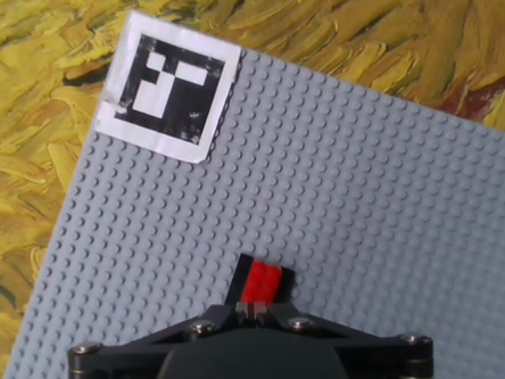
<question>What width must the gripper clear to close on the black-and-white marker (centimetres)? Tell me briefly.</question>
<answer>7 cm</answer>
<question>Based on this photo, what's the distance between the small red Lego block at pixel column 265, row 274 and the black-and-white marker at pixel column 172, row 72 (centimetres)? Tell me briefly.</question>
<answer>Roughly 12 cm.</answer>
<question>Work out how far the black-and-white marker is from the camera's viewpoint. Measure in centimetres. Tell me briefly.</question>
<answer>29 cm from the camera.</answer>
